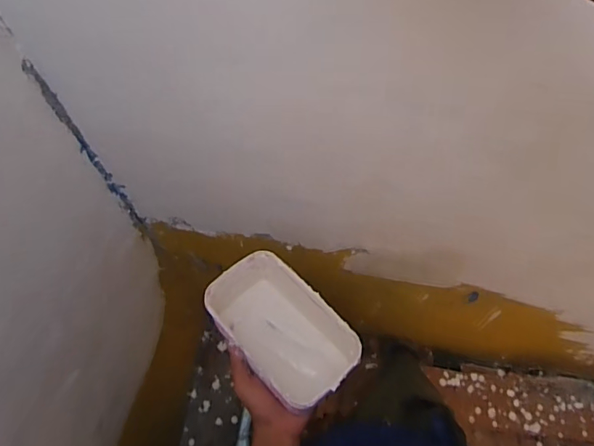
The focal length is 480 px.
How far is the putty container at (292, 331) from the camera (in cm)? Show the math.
Edges: (228, 268), (336, 388)
Real size ≈ 20.1 cm
Size in the image = √((336 − 228)² + (388 − 268)²) = 161 px
Depth = focal length × real size / size in the image = 480 × 20.1 / 161 = 59.9 cm
